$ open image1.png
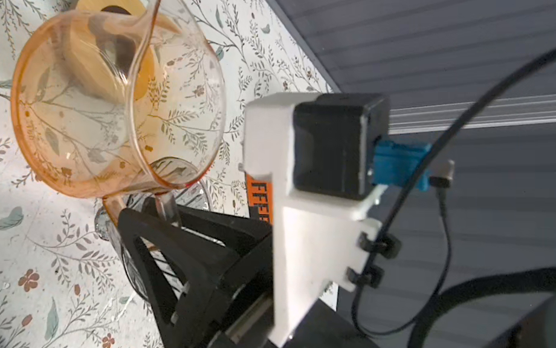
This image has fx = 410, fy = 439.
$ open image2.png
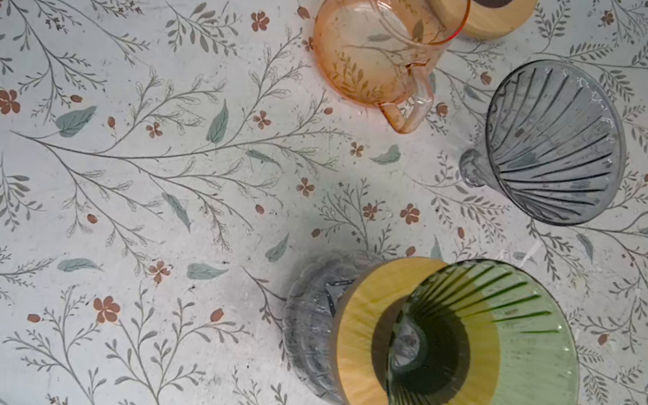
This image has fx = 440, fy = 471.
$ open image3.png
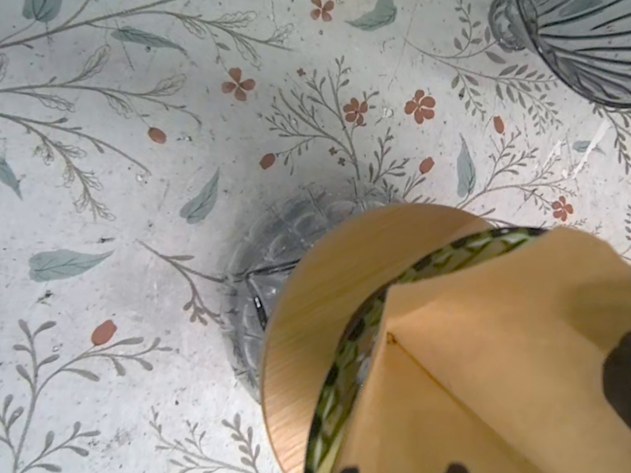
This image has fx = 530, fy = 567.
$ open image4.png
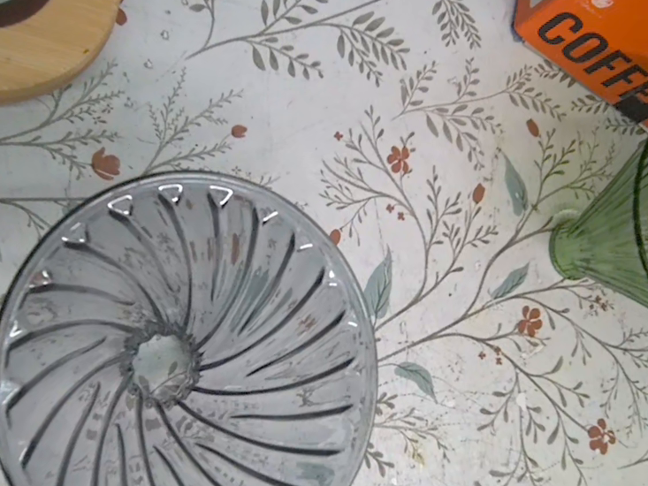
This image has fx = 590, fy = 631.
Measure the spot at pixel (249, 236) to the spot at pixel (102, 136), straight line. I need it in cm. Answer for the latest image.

Approx. 9.5 centimetres.

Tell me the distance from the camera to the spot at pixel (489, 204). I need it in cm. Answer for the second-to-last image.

Approx. 28.9 centimetres.

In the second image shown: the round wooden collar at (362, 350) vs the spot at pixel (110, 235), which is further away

The spot at pixel (110, 235).

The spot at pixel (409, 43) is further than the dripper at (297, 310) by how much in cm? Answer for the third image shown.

Approx. 11.0 centimetres.

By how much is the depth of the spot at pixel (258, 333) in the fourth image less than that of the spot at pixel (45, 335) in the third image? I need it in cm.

4.5 centimetres.

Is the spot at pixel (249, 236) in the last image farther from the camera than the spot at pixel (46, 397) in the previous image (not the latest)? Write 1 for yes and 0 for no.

0

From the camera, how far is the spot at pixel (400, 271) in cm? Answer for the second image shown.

Approx. 26.1 centimetres.

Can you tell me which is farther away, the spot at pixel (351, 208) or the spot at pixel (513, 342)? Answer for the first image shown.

The spot at pixel (351, 208).

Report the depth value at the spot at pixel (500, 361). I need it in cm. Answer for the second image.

Approx. 24.7 centimetres.

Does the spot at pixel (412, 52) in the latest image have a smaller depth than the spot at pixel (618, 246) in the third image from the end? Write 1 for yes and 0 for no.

1

